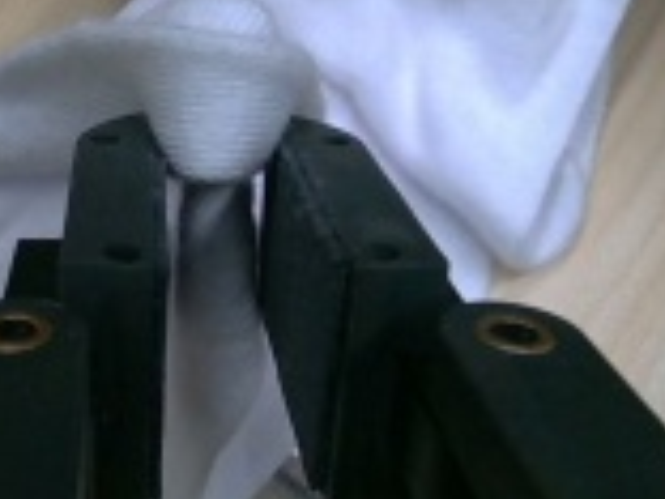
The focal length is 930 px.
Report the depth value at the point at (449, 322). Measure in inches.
3.1 inches.
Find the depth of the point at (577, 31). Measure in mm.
179 millimetres.
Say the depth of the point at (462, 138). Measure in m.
0.174 metres.
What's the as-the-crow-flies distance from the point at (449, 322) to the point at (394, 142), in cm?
9.9 centimetres.
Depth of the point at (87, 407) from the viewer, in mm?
66 millimetres.
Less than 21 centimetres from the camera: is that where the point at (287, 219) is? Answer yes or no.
Yes.
